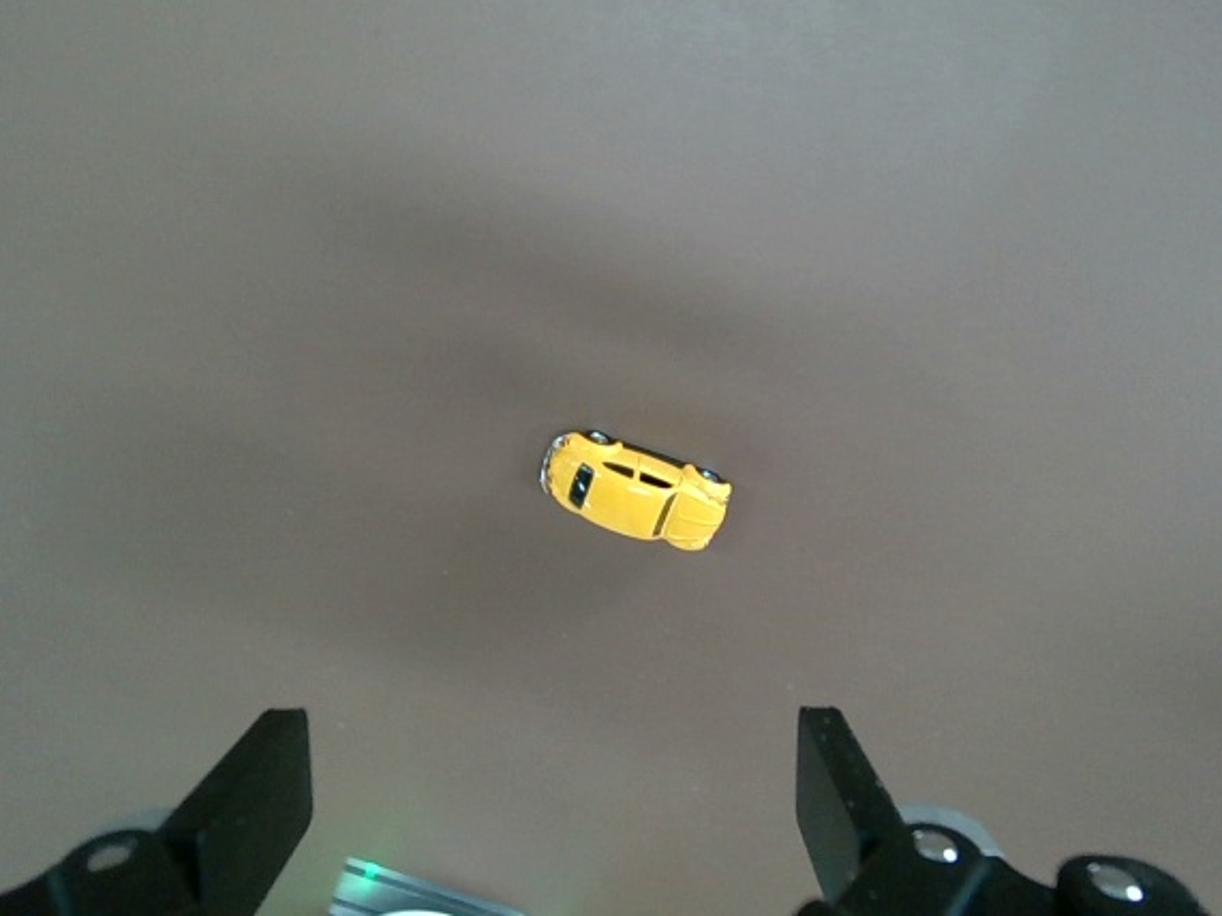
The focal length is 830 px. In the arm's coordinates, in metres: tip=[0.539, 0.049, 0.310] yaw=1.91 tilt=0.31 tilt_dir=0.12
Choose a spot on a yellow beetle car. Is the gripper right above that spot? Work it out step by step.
Yellow beetle car: at (636, 493)
Spot straight below the gripper: (627, 304)
Gap right in the image: about 0.006 m
Gap up in the image: about -0.097 m
Image right, in the arm's axes = (cos(yaw), sin(yaw)) = (cos(1.91), sin(1.91)) = (-0.333, 0.943)
Image up, in the arm's axes = (-sin(yaw), cos(yaw)) = (-0.943, -0.333)
Move = gap right * image right + gap up * image up = 0.006 * (-0.333, 0.943) + (-0.097) * (-0.943, -0.333) = (0.089, 0.038) m
Target = tip + move = (0.539, 0.049) + (0.089, 0.038) = (0.628, 0.087) m
Length of the move = sqrt(0.089^2 + 0.038^2) = 0.097 m
Lined up (within 0.02 m)? 0.097 >= 0.02, so no
